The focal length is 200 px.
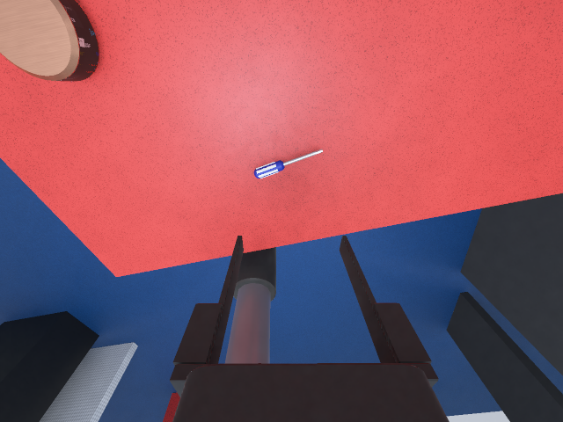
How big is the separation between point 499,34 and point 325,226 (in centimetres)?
30.2

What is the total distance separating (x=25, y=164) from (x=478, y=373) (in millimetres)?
2432

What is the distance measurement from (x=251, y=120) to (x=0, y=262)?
1.934m

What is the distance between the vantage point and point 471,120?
0.269m

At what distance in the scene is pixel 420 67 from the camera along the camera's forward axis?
237 millimetres

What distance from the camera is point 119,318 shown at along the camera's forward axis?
1538 millimetres

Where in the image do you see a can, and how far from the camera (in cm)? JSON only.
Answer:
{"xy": [48, 39], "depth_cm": 19.0}

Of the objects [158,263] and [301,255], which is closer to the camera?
[158,263]

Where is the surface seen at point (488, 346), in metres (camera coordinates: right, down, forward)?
(1.322, 0.868, 1.303)

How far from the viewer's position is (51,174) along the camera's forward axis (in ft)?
0.966

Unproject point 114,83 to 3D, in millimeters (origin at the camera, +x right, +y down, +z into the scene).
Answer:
(-195, -149, 238)

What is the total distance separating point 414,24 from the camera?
0.217m

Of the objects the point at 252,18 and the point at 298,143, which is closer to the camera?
the point at 252,18

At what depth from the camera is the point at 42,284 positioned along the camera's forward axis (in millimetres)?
1321

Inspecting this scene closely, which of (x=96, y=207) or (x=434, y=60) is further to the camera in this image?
(x=96, y=207)

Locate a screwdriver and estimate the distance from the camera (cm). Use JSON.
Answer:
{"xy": [279, 165], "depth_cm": 28.0}

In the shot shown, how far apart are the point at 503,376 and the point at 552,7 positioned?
75.19 inches

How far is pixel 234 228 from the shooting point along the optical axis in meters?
0.352

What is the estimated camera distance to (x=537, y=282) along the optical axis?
2.908 feet
